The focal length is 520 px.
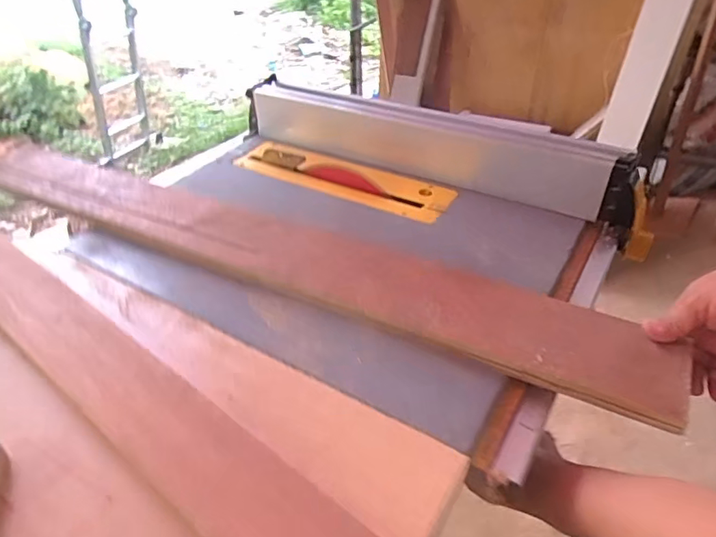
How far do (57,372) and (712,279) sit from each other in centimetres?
60.0

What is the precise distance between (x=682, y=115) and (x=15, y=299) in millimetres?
2495

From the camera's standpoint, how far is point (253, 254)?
1.978 ft

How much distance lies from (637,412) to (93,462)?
447 millimetres

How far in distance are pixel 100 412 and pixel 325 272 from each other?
0.259m

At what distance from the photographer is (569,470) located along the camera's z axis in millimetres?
468

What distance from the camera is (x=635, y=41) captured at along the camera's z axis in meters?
1.562

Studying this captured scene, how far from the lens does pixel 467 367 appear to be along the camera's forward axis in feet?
1.625

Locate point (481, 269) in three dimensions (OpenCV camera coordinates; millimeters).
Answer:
(140, 2, 593)

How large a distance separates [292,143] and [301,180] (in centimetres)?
13.2

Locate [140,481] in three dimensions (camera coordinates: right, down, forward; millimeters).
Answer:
(-169, 165, 393)

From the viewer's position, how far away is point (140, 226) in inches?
26.12

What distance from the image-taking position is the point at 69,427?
1.403ft

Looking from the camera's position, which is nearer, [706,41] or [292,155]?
[292,155]

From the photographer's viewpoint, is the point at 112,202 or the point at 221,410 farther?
the point at 112,202

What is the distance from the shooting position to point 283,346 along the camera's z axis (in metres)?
0.513

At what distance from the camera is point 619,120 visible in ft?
5.628

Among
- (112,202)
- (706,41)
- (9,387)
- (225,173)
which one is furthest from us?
(706,41)

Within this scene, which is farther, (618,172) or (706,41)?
(706,41)

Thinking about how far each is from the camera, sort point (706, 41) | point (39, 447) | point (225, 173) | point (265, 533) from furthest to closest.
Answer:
1. point (706, 41)
2. point (225, 173)
3. point (39, 447)
4. point (265, 533)

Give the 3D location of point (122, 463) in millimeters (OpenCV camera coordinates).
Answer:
(-188, 155, 404)

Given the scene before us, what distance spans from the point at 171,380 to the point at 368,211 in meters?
0.358

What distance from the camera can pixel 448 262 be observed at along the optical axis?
1.959 feet
